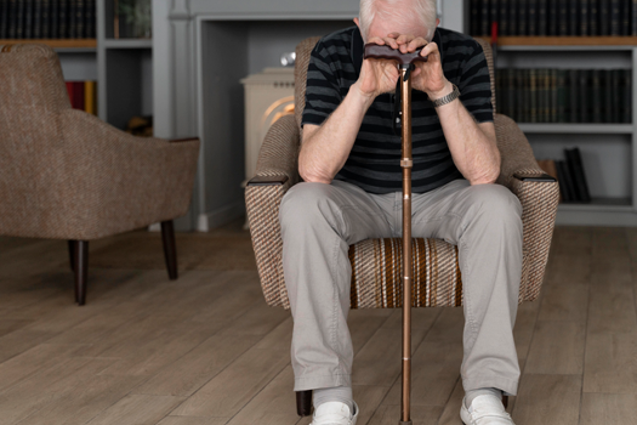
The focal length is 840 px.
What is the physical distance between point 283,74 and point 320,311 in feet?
8.18

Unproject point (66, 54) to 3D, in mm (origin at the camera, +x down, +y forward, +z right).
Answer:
(-886, 4722, -1412)

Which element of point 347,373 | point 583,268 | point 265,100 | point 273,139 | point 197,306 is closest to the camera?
point 347,373

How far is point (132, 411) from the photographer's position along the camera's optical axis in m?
1.65

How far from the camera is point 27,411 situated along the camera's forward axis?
5.44 ft

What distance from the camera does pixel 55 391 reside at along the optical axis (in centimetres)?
177

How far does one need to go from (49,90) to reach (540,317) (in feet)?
5.02

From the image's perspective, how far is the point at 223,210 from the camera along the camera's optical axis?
418cm

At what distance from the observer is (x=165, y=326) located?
231 cm

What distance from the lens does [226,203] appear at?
14.0 ft

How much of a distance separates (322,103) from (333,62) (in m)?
0.10

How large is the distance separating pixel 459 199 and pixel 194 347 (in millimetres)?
850

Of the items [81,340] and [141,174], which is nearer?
[81,340]

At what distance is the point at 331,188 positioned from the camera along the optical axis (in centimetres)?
158

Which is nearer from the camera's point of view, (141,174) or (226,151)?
(141,174)

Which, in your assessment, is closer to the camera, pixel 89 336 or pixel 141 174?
pixel 89 336

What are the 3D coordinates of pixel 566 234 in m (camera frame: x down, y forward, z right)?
(0.10, 3.75, 1.11)

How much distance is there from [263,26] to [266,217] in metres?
3.05

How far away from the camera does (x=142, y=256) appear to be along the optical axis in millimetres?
3290

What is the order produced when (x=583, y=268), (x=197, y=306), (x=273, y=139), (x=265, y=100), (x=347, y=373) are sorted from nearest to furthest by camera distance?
(x=347, y=373) → (x=273, y=139) → (x=197, y=306) → (x=583, y=268) → (x=265, y=100)

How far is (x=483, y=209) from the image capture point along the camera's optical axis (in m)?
1.49

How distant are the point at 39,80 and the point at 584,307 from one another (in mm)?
1701

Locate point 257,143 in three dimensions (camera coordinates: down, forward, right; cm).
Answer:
(-32, 389, -28)
